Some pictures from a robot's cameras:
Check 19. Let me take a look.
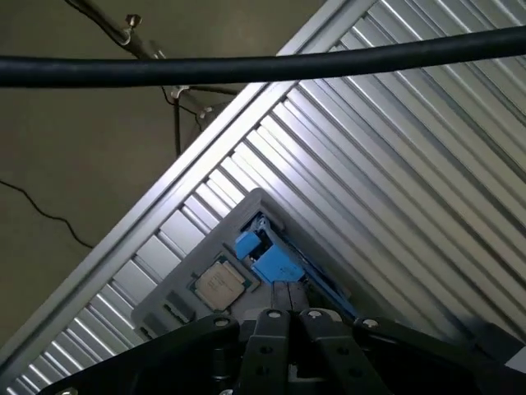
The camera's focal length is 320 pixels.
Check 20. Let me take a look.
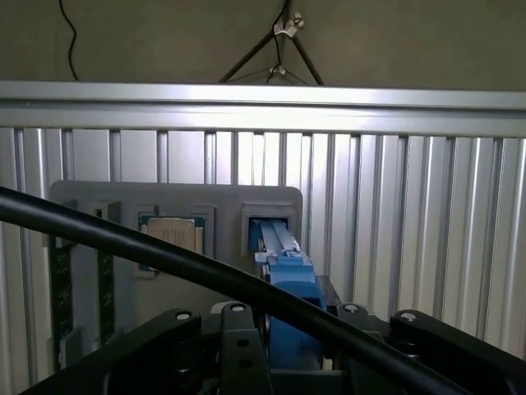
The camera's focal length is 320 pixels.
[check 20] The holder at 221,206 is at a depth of 26.3 cm.
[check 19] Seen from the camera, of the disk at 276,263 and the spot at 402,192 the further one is the spot at 402,192.
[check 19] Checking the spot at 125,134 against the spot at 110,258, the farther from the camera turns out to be the spot at 125,134.
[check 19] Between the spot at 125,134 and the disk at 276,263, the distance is 119.5 cm.
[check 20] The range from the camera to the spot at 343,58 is 111.6 cm.
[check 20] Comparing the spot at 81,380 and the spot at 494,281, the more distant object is the spot at 494,281.
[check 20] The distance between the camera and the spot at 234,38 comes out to 109.2 cm.
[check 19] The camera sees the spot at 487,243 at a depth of 35.0 cm.
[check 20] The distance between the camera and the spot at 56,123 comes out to 26.6 cm.
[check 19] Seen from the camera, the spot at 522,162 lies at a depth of 34.2 cm.
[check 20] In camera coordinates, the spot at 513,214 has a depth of 27.9 cm.
